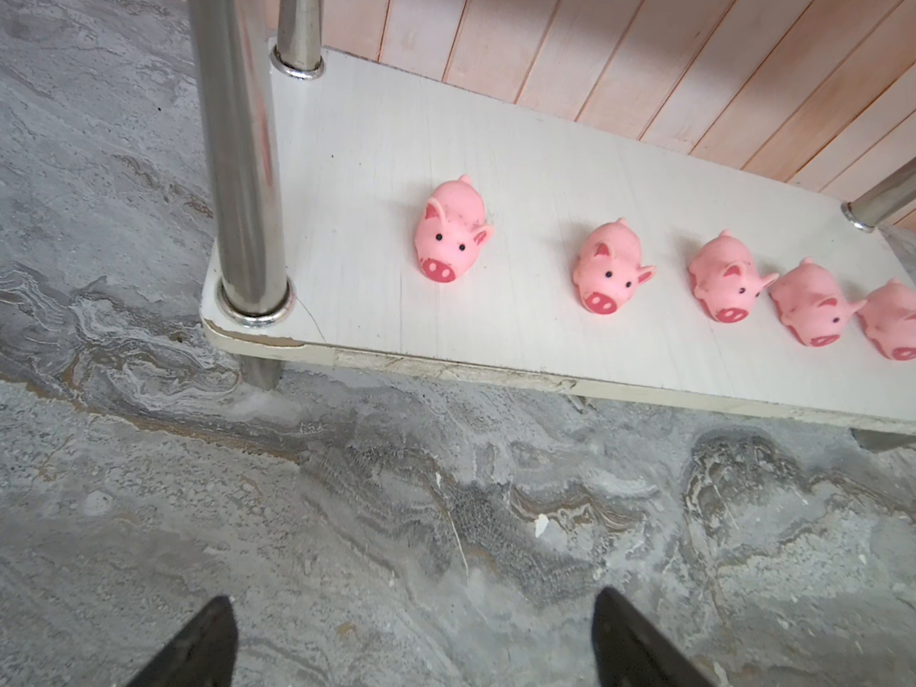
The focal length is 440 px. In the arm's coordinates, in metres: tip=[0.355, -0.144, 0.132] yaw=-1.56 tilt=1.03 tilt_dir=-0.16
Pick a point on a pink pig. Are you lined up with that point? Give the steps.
Pink pig: pixel (729, 284)
Going straight down, the gripper lands at: (343, 626)
Error right in the image ≈ 0.187 m
Error up in the image ≈ 0.151 m
Image right, in the arm's axes = (cos(yaw), sin(yaw)) = (cos(-1.56), sin(-1.56)) = (0.011, -1.000)
Image up, in the arm's axes = (-sin(yaw), cos(yaw)) = (1.000, 0.011)
Move = error right × image right + error up × image up = 0.187 × (0.011, -1.000) + 0.151 × (1.000, 0.011) = (0.153, -0.185) m
Target = tip + move = (0.355, -0.144) + (0.153, -0.185) = (0.508, -0.329) m
Length of the move = √(0.153² + (-0.185)²) = 0.240 m
Lined up (within 0.02 m)? 0.240 ≥ 0.02, so no
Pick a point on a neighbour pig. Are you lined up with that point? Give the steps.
Neighbour pig: pixel (815, 311)
Going straight down, the gripper lands at: (343, 626)
Error right in the image ≈ 0.251 m
Error up in the image ≈ 0.147 m
Image right, in the arm's axes = (cos(yaw), sin(yaw)) = (cos(-1.56), sin(-1.56)) = (0.011, -1.000)
Image up, in the arm's axes = (-sin(yaw), cos(yaw)) = (1.000, 0.011)
Move = error right × image right + error up × image up = 0.251 × (0.011, -1.000) + 0.147 × (1.000, 0.011) = (0.150, -0.249) m
Target = tip + move = (0.355, -0.144) + (0.150, -0.249) = (0.505, -0.393) m
Length of the move = √(0.150² + (-0.249)²) = 0.291 m
Lined up (within 0.02 m)? 0.291 ≥ 0.02, so no
